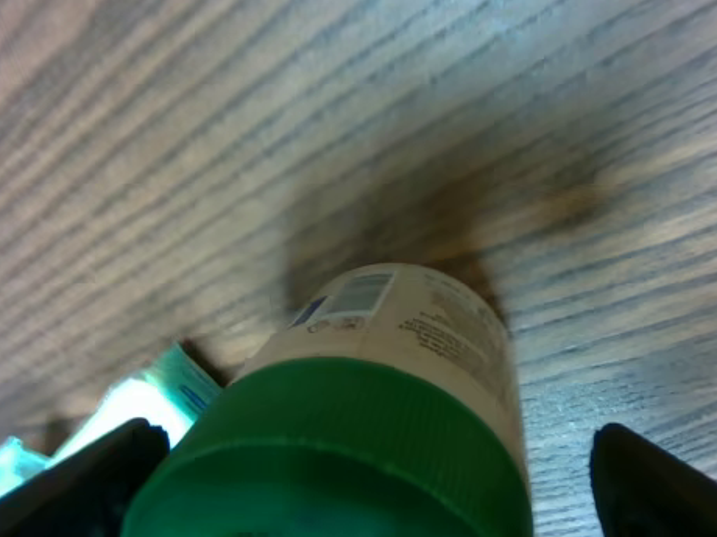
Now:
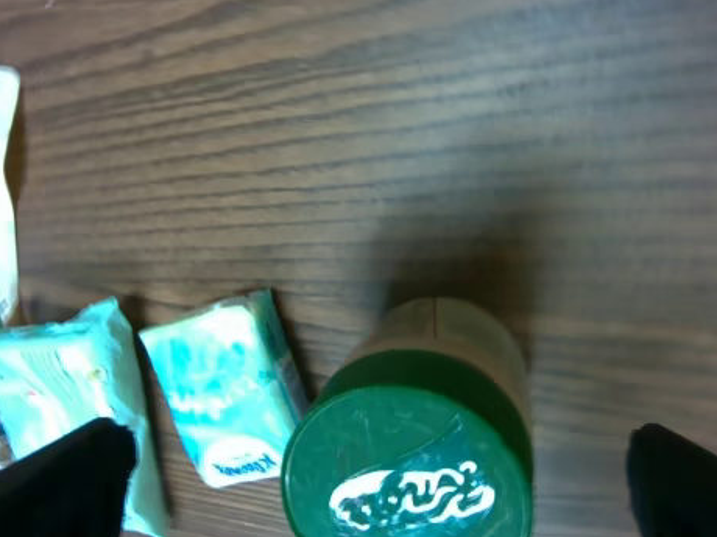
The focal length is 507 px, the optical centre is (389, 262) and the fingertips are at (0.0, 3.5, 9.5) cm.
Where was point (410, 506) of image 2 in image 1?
out of view
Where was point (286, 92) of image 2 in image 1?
[73, 99]
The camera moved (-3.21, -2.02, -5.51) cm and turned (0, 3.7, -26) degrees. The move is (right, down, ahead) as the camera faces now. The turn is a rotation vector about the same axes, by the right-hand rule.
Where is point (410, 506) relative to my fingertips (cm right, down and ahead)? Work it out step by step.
Same point in image 1: out of view, so can't triangulate
Estimated depth ≈ 12.4 cm
Right of the camera = (x - centre x) * depth / focal length = (410 - 389) * 12.4 / 507 = 0.5 cm
Down from the camera = (y - centre y) * depth / focal length = (506 - 262) * 12.4 / 507 = 6.0 cm
Offset = (right, down, depth) - fingertips = (0.5, 6.0, 12.4) - (0.0, 3.5, 9.5) = (0.5, 2.5, 2.9) cm
Between the fingers? no
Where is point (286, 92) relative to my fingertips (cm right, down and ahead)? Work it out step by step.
Same point in image 1: (73, 99)
Lens distortion: small
With the camera's turn undone = (73, 99) rotated by (0, -3.7, 26) degrees = (136, -41)
Parallax in x = 136 - 286 = -150 px
Pixels from centre = 136 - 389 = -253 px
Depth = (focal length * move right - pixels from centre * move ahead) / parallax = (507 * (-3.21) - (-253) * (-5.51)) / (-150) = (-1627.47 - 1394.03) / (-150) = -3021.5 / (-150) = 20.1 cm
Right of the camera = (x - centre x) * depth / focal length = (286 - 389) * 20.1 / 507 = -4.1 cm
Down from the camera = (y - centre y) * depth / focal length = (92 - 262) * 20.1 / 507 = -6.7 cm
Offset = (right, down, depth) - fingertips = (-4.1, -6.7, 20.1) - (0.0, 3.5, 9.5) = (-4.1, -10.2, 10.6) cm
Between the fingers? no
